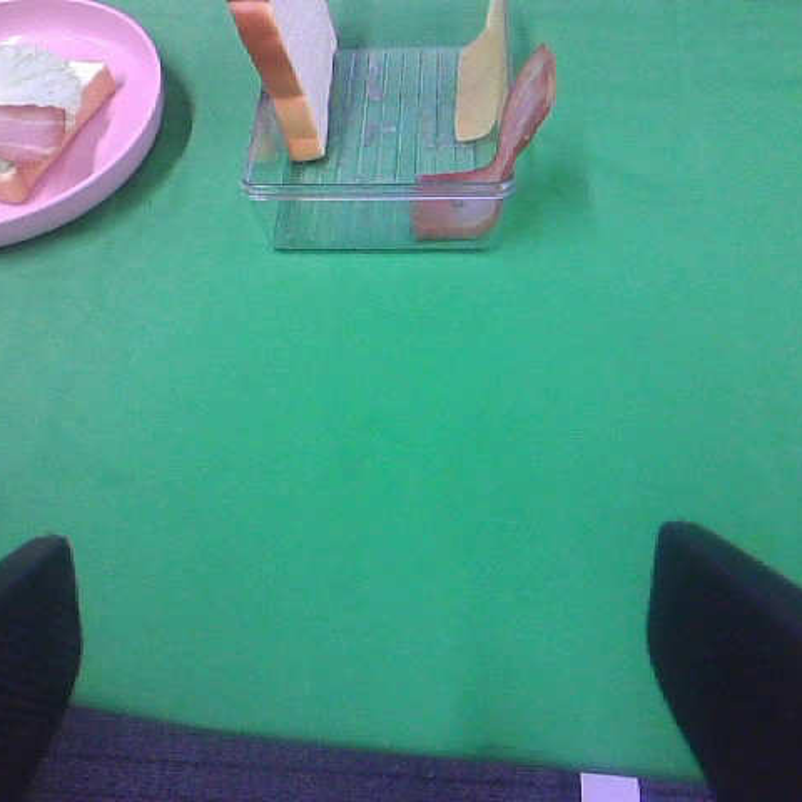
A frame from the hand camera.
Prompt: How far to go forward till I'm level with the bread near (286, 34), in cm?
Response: 35.0 centimetres.

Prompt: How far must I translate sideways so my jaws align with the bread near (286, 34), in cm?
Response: Left by 2.7 centimetres.

